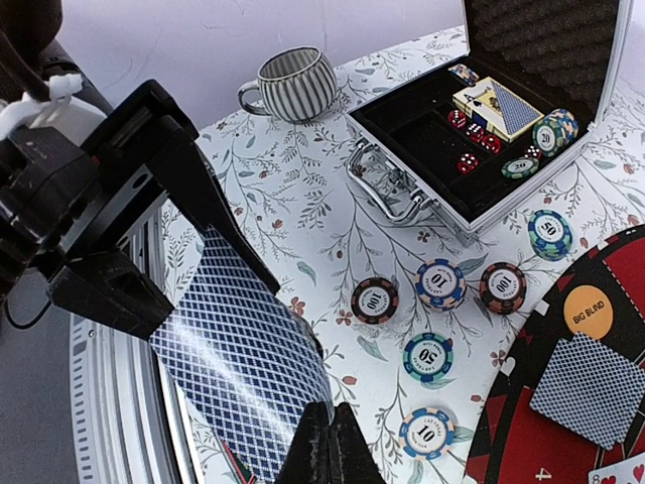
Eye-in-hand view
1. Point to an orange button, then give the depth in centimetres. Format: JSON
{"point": [589, 311], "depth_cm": 22.1}
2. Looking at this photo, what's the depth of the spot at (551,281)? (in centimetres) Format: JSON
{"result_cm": 24.9}
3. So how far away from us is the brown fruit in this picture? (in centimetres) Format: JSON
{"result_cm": null}
